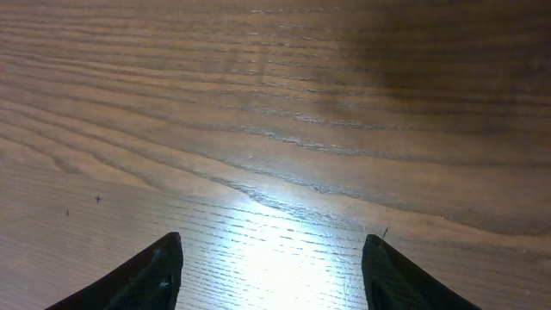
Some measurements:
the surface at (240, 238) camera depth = 19.9 cm
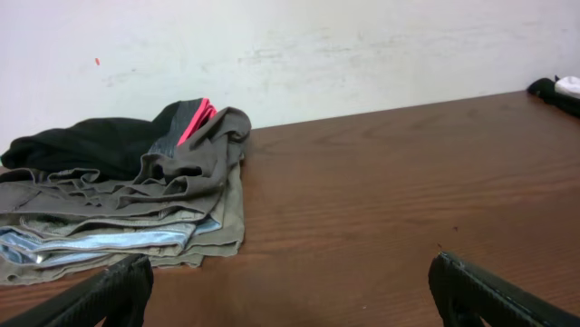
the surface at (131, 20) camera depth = 48.5 cm
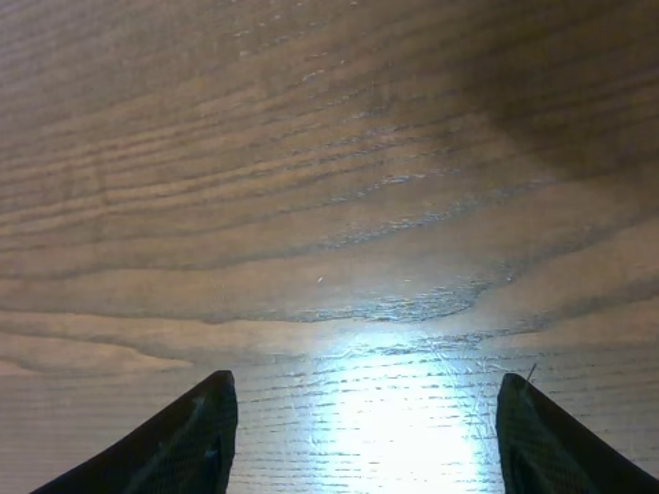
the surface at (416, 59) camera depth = 16.5 cm
